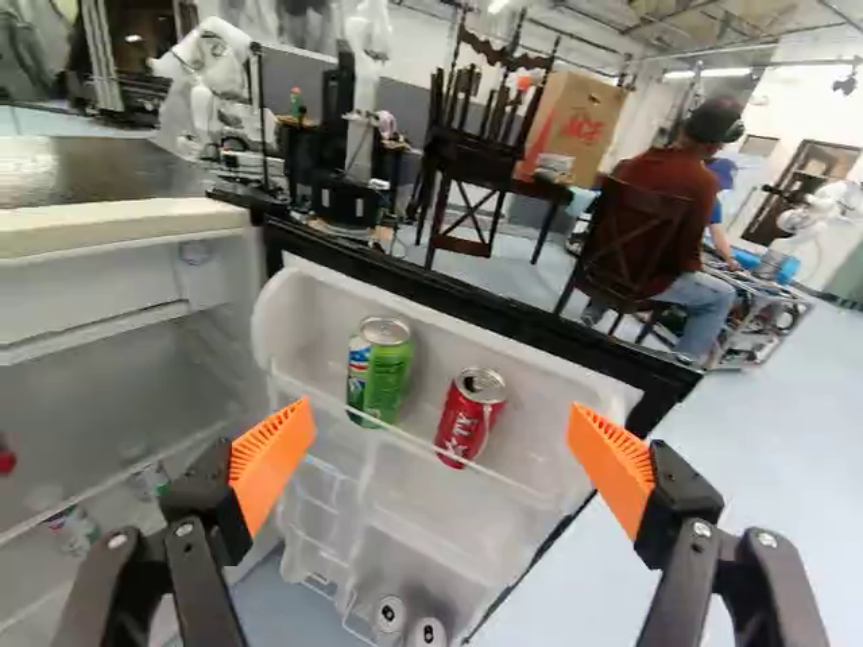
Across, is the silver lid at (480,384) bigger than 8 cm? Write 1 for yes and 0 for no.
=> 0
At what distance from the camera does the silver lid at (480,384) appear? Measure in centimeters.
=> Close to 32.4 cm.
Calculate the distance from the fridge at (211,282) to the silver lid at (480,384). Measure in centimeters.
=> Roughly 40.3 cm in a straight line.
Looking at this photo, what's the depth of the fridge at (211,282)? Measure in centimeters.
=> Roughly 44.7 cm.
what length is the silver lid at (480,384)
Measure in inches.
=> I make the silver lid at (480,384) about 1.9 in.
